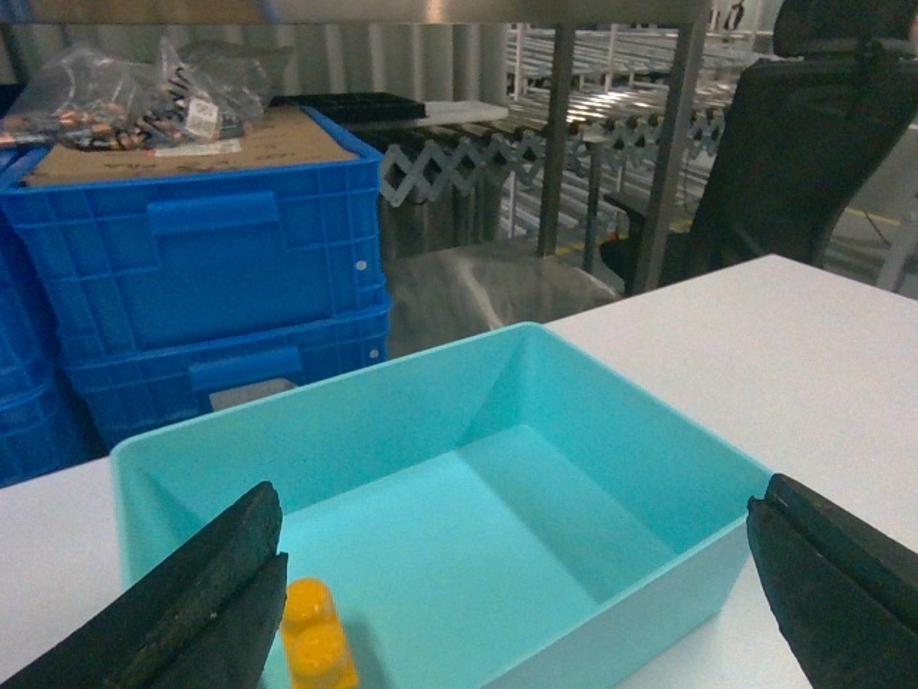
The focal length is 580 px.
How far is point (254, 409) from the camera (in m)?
0.379
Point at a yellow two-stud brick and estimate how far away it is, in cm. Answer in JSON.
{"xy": [320, 646], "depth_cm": 27.5}
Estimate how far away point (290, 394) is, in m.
0.390
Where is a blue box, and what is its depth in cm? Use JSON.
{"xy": [332, 395], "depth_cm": 40.8}
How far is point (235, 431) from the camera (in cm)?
37.7
